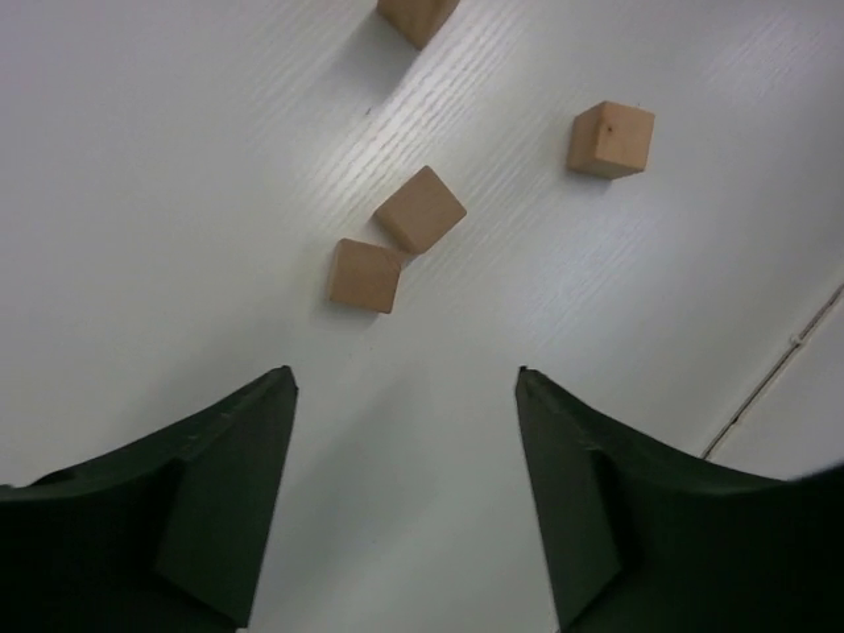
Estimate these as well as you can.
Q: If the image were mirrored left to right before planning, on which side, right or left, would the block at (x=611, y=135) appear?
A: left
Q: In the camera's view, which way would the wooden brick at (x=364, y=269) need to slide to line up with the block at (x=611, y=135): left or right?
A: right
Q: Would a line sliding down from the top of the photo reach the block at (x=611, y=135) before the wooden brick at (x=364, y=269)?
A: yes
